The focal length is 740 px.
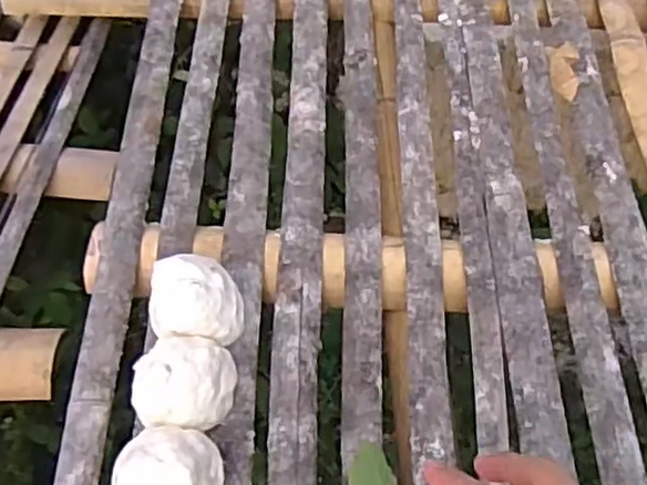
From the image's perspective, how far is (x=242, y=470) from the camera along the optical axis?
2.272 ft

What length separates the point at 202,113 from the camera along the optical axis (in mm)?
910

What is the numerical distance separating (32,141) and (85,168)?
78 millimetres

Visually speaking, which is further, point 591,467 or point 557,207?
point 557,207

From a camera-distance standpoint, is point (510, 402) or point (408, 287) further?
point (408, 287)

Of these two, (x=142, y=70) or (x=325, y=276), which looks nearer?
(x=325, y=276)

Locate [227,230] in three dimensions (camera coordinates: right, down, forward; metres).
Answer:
(-0.107, -0.013, 0.828)

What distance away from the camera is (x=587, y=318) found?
0.764 meters

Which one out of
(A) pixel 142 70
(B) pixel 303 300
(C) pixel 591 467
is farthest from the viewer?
(A) pixel 142 70

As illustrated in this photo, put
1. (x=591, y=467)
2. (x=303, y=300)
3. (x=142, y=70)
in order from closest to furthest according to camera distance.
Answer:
1. (x=591, y=467)
2. (x=303, y=300)
3. (x=142, y=70)

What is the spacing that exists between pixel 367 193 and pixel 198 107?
239 mm

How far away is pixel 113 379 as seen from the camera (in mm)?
745

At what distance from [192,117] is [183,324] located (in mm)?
307

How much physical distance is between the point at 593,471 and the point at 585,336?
0.135 m

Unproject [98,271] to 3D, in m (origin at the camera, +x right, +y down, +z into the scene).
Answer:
(-0.244, 0.032, 0.805)

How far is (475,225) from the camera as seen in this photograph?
32.81 inches

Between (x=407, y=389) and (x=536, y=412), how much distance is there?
12.6cm

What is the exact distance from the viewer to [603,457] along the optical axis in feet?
2.250

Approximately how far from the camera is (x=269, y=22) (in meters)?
1.004

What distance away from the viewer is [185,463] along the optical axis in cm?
61.2

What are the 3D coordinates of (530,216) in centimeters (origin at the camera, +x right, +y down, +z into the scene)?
(23.3, -3.0, 83.6)

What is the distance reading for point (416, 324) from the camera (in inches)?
30.20

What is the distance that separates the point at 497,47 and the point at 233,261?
0.464m
